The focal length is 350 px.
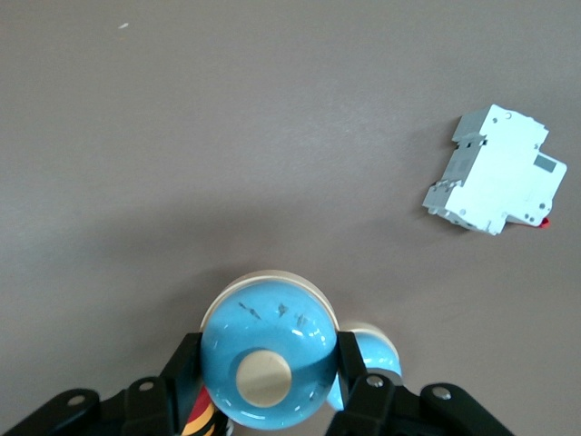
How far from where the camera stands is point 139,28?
0.235 m

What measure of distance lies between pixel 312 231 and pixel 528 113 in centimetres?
18.4

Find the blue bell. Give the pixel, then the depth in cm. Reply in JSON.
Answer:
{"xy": [266, 351], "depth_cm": 12.8}

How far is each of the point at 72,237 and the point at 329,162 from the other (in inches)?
7.47

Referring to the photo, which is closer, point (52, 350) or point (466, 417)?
point (466, 417)

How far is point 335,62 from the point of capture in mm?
247

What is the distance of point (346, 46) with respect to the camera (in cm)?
24.6

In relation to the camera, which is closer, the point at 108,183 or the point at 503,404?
the point at 108,183

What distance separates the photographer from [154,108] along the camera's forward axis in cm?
24.1

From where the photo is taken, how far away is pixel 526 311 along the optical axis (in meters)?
0.275

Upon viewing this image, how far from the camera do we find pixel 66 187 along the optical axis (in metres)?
0.242

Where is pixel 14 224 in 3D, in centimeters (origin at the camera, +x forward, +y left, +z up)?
(24.2, 19.3, -0.4)

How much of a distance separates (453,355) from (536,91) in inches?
8.28

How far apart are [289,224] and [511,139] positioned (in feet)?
0.516

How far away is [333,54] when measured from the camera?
246 millimetres

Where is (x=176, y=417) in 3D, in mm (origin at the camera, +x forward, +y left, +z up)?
(118, 39, -67)

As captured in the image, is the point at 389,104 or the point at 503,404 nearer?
the point at 389,104

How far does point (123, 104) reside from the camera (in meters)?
0.239
